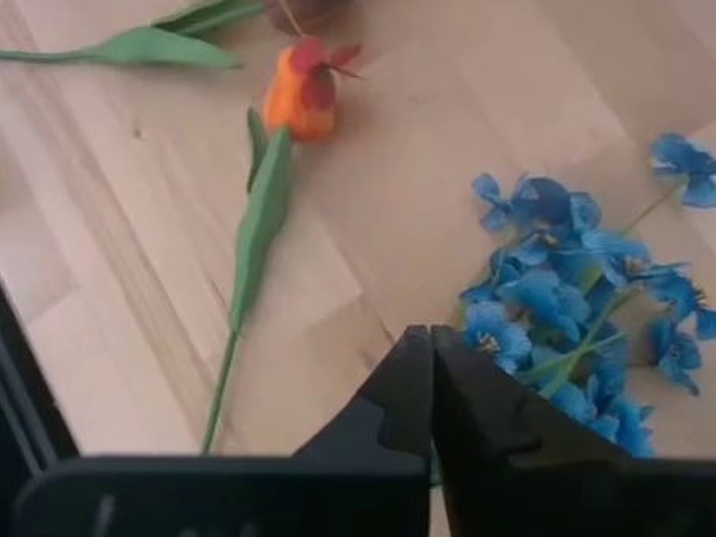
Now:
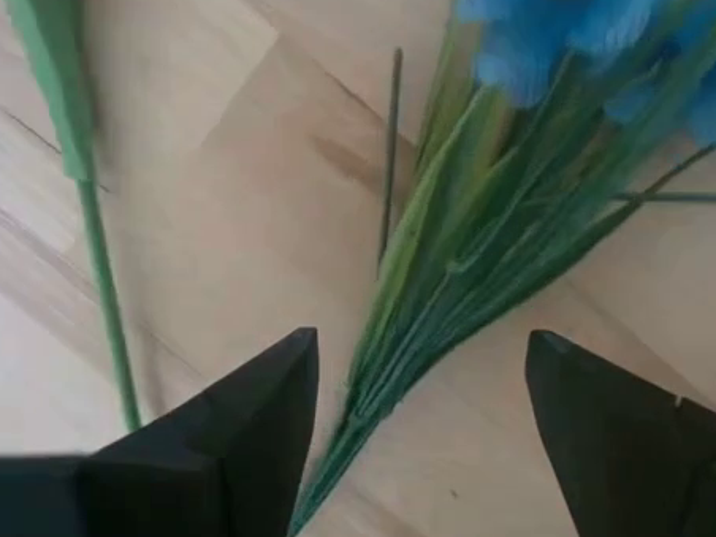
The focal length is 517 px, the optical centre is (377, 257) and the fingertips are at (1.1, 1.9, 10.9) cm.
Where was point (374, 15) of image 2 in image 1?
[410, 299]
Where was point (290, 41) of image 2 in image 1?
[366, 299]
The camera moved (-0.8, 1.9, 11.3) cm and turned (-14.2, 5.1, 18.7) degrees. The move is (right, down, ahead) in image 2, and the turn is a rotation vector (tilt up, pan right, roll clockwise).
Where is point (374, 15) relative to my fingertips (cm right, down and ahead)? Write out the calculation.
Match in image 1: (410, 299)
Lens distortion: small
Corrected for the turn = (410, 299) rotated by (14.2, -5.1, -18.7) degrees = (355, 167)
Shift in y = 167 - 15 = 152 px
Pixels from centre = 167 - 257 = -90 px
Depth = (focal length * move down - pixels from centre * move ahead) / shift = (517 * 1.9 - (-90) * 11.3) / 152 = (982.3 - (-1017)) / 152 = 1999.3 / 152 = 13.2 cm
Right of the camera = (x - centre x) * depth / focal length = (374 - 377) * 13.2 / 517 = -0.1 cm
Down from the camera = (y - centre y) * depth / focal length = (15 - 257) * 13.2 / 517 = -6.2 cm
Offset = (right, down, depth) - fingertips = (-0.1, -6.2, 13.2) - (1.1, 1.9, 10.9) = (-1.2, -8.1, 2.3) cm
Between the fingers? no
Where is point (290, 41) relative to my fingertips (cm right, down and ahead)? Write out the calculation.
Match in image 1: (366, 299)
Lens distortion: small
Corrected for the turn = (366, 299) rotated by (14.2, -5.1, -18.7) degrees = (313, 181)
Shift in y = 181 - 41 = 140 px
Pixels from centre = 181 - 257 = -76 px
Depth = (focal length * move down - pixels from centre * move ahead) / shift = (517 * 1.9 - (-76) * 11.3) / 140 = (982.3 - (-858.8)) / 140 = 1841.1 / 140 = 13.2 cm
Right of the camera = (x - centre x) * depth / focal length = (290 - 377) * 13.2 / 517 = -2.2 cm
Down from the camera = (y - centre y) * depth / focal length = (41 - 257) * 13.2 / 517 = -5.5 cm
Offset = (right, down, depth) - fingertips = (-2.2, -5.5, 13.2) - (1.1, 1.9, 10.9) = (-3.3, -7.4, 2.3) cm
Between the fingers? no
